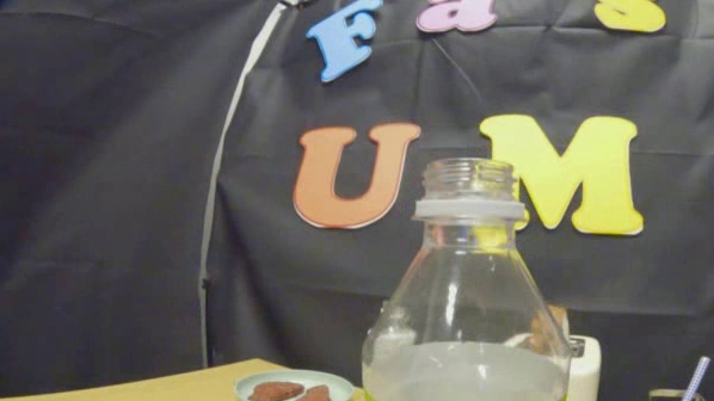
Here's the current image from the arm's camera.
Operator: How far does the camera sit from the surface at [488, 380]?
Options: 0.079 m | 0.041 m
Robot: 0.079 m
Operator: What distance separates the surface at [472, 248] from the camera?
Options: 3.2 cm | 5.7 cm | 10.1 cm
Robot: 10.1 cm
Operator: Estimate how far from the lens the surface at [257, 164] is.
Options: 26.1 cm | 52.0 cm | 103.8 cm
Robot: 103.8 cm
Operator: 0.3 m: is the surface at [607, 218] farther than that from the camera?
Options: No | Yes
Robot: Yes
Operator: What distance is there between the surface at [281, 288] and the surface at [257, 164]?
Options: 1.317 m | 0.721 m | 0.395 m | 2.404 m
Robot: 0.395 m
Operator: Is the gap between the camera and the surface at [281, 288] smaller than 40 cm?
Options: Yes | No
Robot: No
